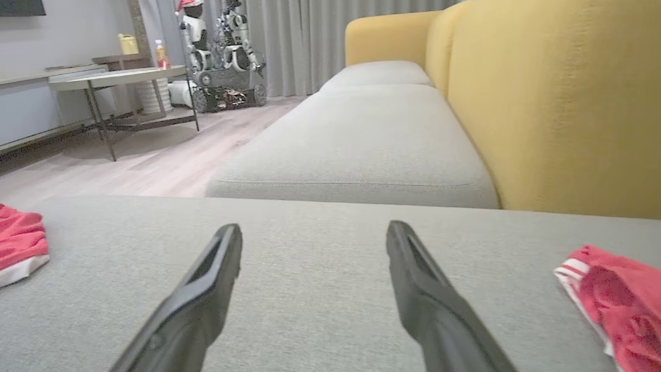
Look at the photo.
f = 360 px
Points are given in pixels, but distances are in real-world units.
the spot at pixel [614, 195]–the spot at pixel [380, 48] distance:
2.53 meters
less depth (the spot at pixel [175, 166] vs the spot at pixel [614, 195]):
the spot at pixel [614, 195]
distance the spot at pixel [124, 67] to the spot at pixel [68, 33]:
0.44 meters
far object the spot at pixel [36, 152] vs the spot at pixel [180, 82]:
the spot at pixel [180, 82]
